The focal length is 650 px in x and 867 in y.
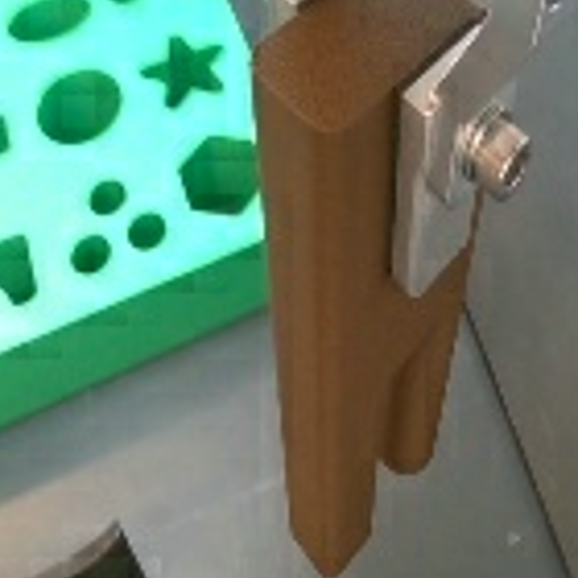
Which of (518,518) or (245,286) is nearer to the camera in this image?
(518,518)

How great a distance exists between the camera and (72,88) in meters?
0.438

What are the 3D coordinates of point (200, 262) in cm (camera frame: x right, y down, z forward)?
(-4.8, -1.1, 36.0)

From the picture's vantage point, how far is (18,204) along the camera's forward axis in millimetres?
382

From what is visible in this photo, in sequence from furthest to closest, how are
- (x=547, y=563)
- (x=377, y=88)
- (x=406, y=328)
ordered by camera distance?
(x=547, y=563) > (x=406, y=328) > (x=377, y=88)

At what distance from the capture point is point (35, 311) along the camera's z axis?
0.348 m

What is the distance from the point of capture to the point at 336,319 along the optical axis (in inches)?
5.75

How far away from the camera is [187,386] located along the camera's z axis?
0.383 m

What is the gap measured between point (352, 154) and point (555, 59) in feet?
0.997

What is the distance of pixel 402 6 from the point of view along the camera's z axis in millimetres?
129

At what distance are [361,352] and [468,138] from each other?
0.055m

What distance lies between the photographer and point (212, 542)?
340 mm

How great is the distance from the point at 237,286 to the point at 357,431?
21.2 centimetres

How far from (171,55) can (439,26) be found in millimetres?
349

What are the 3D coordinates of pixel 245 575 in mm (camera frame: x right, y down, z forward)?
(-22, 112, 332)

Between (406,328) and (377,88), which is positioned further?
(406,328)

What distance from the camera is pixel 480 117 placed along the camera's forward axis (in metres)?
0.117

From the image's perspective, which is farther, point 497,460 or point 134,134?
point 134,134

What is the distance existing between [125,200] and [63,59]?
10.6 centimetres

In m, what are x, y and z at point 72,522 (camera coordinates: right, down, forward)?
(-0.114, 0.093, 0.348)

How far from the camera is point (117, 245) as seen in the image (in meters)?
0.367

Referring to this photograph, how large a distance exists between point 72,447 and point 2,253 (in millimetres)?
91

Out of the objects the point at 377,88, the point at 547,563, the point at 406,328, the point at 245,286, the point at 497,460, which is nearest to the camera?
the point at 377,88
